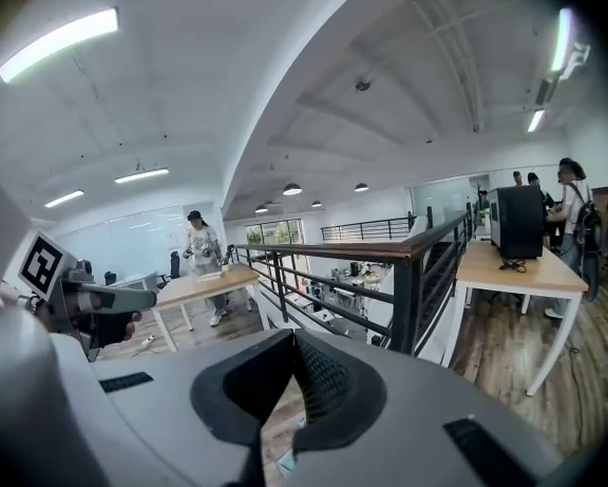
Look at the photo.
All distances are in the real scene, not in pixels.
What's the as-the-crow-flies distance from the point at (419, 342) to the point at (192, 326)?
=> Approximately 2.69 metres.
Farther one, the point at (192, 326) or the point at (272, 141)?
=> The point at (272, 141) is deeper.
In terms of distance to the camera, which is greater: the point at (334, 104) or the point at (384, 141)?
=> I think the point at (384, 141).
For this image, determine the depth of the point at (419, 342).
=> 0.84 metres or so.
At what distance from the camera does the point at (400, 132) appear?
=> Roughly 3.94 metres.
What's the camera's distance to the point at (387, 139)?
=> 4.41 metres from the camera.
